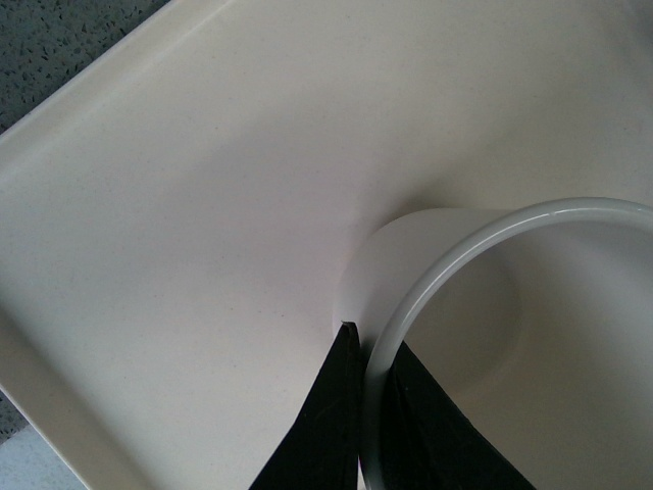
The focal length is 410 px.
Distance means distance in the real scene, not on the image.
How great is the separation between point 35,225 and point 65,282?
2.7 centimetres

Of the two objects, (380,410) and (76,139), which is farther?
(76,139)

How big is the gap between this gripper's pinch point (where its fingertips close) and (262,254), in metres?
0.078

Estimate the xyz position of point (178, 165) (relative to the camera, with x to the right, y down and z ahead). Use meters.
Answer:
(-0.061, -0.035, 0.167)

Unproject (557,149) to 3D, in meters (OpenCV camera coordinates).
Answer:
(0.097, -0.043, 0.169)

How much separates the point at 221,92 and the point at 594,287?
0.155 metres

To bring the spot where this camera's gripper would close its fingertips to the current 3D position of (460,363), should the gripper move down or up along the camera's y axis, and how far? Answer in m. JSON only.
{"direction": "down", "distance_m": 0.026}

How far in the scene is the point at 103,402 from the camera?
0.169m

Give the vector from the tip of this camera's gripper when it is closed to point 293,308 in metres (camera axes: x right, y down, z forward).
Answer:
(-0.022, 0.003, 0.068)

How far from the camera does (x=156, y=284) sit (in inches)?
6.63

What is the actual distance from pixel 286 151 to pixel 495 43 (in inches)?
3.86

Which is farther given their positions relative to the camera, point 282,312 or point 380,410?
point 282,312

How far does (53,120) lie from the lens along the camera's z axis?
0.165 meters

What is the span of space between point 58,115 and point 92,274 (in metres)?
0.066

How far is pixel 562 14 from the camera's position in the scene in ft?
0.551

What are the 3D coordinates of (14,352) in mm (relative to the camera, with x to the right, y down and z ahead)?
(-128, 42, 166)

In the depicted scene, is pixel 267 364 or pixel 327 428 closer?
pixel 327 428

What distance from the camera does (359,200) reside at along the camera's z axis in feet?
0.552

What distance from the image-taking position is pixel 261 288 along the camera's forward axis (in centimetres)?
16.9

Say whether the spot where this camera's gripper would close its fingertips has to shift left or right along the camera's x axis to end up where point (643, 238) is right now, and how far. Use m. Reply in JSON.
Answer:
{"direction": "right", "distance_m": 0.062}

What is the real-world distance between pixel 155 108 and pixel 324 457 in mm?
155

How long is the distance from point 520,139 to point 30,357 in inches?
8.81

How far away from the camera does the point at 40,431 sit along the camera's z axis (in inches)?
6.34

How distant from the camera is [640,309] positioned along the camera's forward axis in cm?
12.0

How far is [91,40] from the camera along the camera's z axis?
0.541 feet
